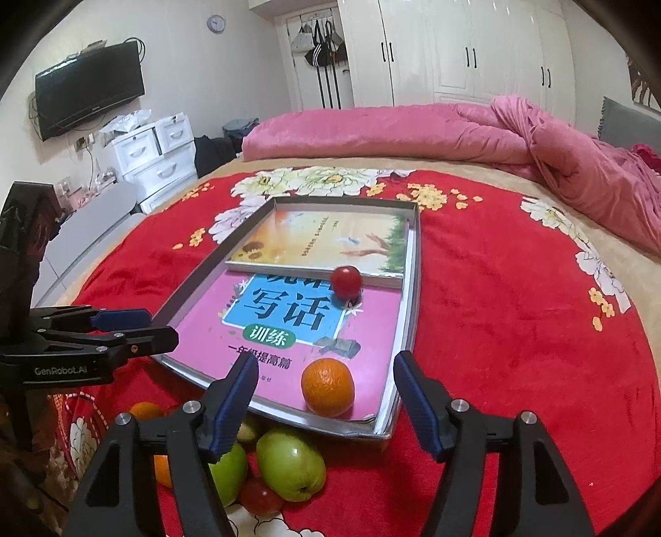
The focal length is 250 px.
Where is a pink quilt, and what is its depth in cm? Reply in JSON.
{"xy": [455, 128], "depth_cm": 53.1}
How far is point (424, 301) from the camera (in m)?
0.22
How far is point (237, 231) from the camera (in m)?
0.32
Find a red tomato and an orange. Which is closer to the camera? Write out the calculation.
Red tomato: at (346, 282), depth ≈ 22.4 cm
Orange: at (327, 386), depth ≈ 13.9 cm
Depths: 13.9 < 22.4
Closer to the camera: orange
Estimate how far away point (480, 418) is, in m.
0.06
